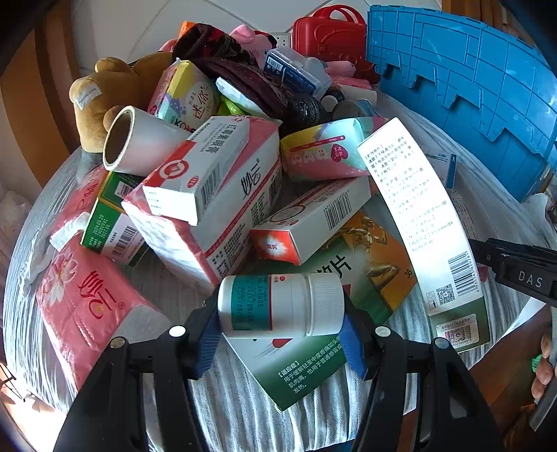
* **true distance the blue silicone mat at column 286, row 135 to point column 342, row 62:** Blue silicone mat not visible.
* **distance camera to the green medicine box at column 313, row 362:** 0.101 m.
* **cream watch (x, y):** Not in the image.
